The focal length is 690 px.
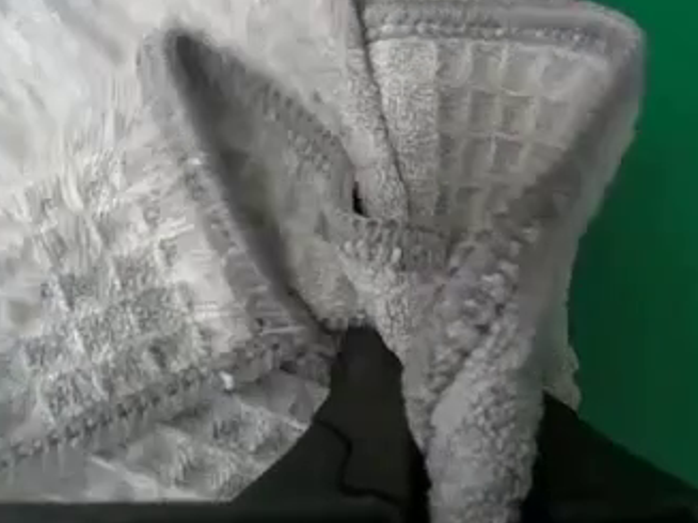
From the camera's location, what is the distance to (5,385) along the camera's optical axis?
5.07 inches

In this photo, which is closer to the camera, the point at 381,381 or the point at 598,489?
the point at 598,489

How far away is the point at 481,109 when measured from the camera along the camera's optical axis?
11.1 cm

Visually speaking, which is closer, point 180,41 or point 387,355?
point 387,355

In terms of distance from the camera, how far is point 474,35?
0.367ft

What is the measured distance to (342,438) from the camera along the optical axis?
7.1 centimetres

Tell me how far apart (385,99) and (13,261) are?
77mm

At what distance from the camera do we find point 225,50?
0.423ft

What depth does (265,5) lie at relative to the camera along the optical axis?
0.426 feet

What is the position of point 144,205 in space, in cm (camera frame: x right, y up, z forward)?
(-3.8, 1.0, 12.8)

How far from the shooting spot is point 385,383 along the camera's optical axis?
8.5 cm

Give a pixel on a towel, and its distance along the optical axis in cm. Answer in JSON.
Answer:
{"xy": [159, 263], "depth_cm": 12.6}

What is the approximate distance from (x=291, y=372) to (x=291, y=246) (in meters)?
0.022

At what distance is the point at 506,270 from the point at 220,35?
0.258ft

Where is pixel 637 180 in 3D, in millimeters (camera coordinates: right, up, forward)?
(52, 15, 124)

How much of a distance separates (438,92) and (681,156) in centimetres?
4.8

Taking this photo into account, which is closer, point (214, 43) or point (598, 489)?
point (598, 489)

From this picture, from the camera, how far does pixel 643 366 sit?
0.393ft
